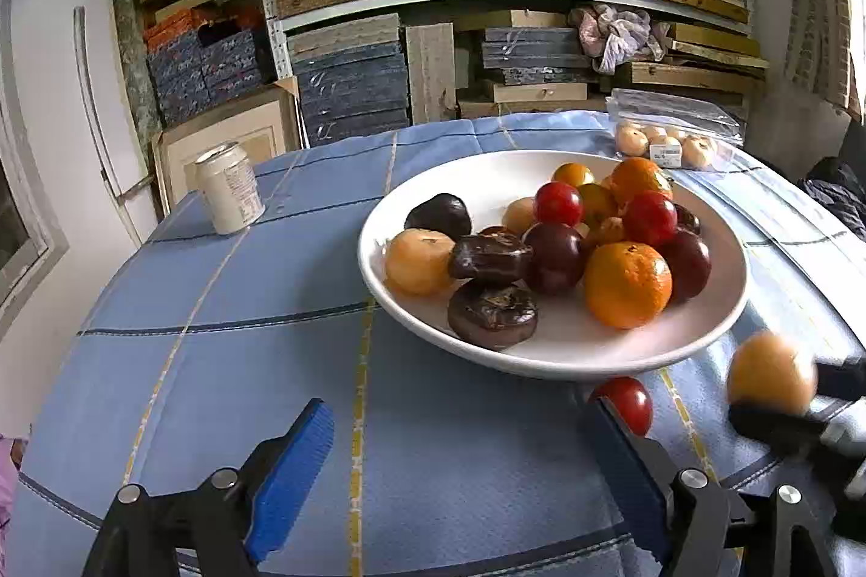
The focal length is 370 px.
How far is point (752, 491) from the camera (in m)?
0.117
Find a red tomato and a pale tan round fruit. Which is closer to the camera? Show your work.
Red tomato: at (629, 397), depth ≈ 14.0 cm
Pale tan round fruit: at (416, 257), depth ≈ 20.2 cm
Comparison: 14.0 < 20.2
Answer: red tomato
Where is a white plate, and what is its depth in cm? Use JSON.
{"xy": [572, 345], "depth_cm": 18.5}
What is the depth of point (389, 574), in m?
0.116
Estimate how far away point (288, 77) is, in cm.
101.5
